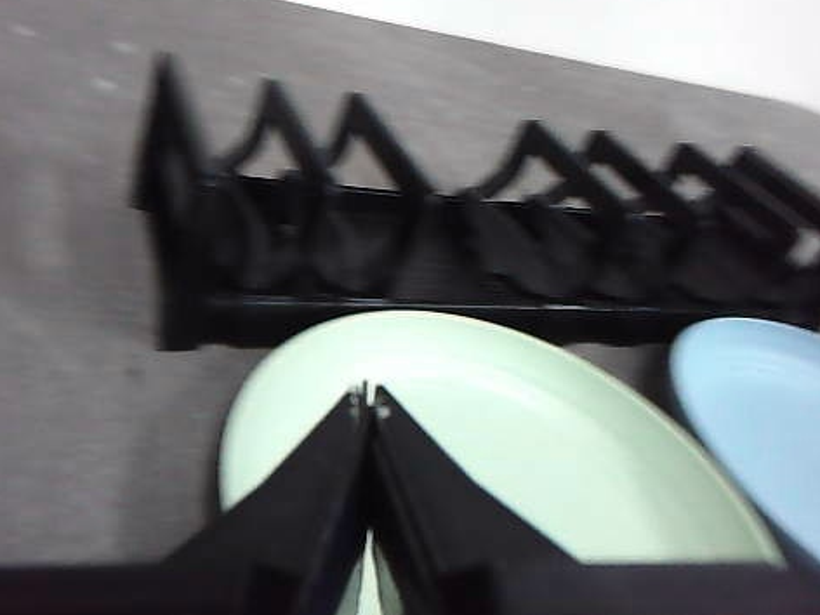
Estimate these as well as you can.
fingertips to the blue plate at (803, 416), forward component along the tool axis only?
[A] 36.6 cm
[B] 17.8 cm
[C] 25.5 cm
C
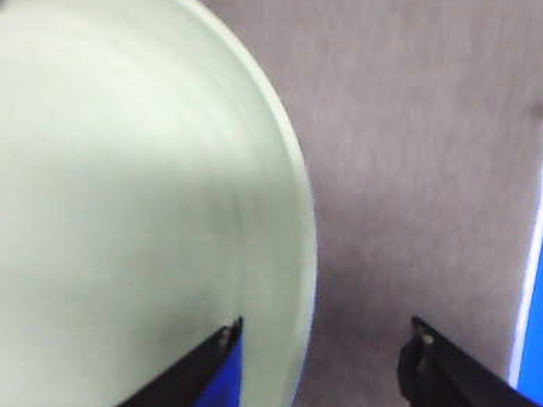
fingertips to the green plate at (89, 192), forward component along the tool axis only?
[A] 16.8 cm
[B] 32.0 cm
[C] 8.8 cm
C
